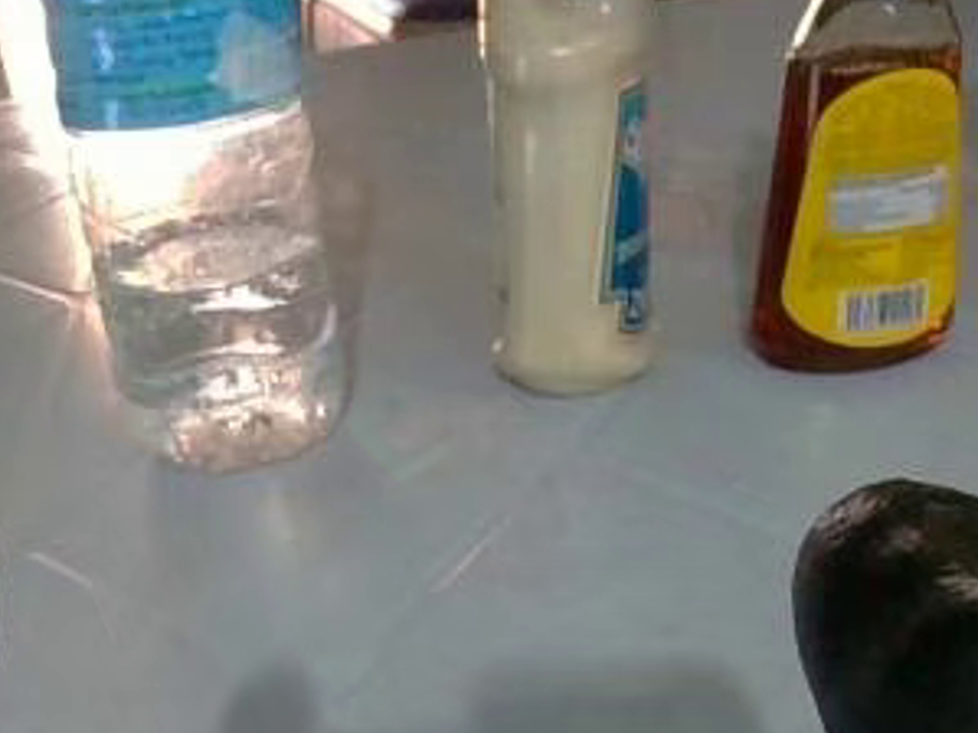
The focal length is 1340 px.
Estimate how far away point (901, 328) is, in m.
0.351
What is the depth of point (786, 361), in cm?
36.2
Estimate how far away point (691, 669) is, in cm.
26.1
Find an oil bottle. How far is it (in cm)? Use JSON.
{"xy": [865, 207], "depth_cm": 33.7}
